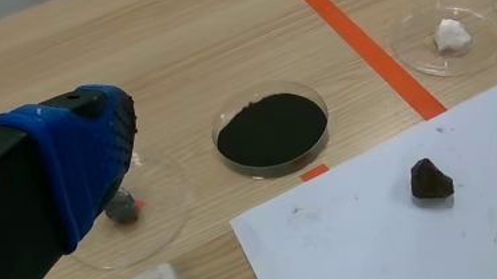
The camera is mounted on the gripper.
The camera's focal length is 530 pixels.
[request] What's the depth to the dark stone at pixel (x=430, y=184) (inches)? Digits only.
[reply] 13
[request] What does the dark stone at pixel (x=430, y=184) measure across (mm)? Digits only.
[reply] 24
